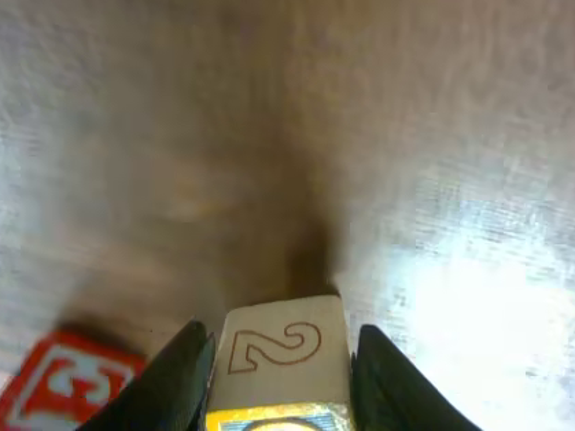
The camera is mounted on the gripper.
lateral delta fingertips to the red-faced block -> 2.1 inches to the left
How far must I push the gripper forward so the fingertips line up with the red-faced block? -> approx. 0.5 inches
